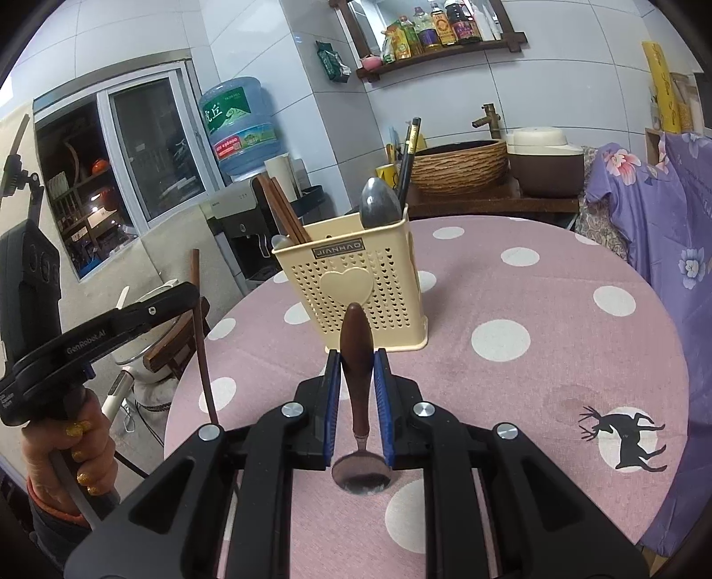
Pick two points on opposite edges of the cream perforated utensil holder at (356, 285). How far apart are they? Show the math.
Physical size: about 13.1 cm
Edges: (299, 296), (417, 275)
Size in pixels = sqrt((417 - 299)^2 + (296 - 275)^2) = 120 px
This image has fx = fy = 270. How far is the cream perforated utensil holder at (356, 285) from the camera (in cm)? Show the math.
Distance from the camera = focal length * physical size / size in pixels = 270 * 13.1 / 120 = 29.5 cm
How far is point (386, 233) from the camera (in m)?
0.239
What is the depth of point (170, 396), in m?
0.536
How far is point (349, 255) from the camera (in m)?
0.261
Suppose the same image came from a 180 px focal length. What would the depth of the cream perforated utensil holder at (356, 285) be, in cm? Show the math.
Distance from the camera = focal length * physical size / size in pixels = 180 * 13.1 / 120 = 19.6 cm
